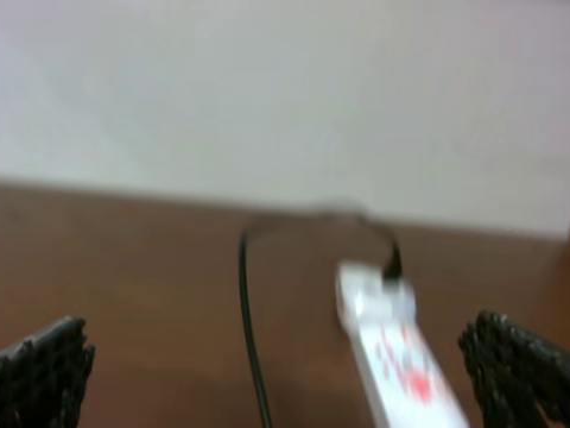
What depth does the camera see the spot at 512,73 at? Answer: 578 mm
Check whether the distance from the camera to the spot at 460,176 exceeds 1000 mm. Answer: Nope
Measure how far the spot at 476,19 and the spot at 134,181 are from each other. Answer: 559 mm
At what distance from the camera does the spot at 263,283 appear? Answer: 444 mm
Which one is more in the foreground, the spot at 545,406 or the spot at 476,19? Answer: The spot at 545,406
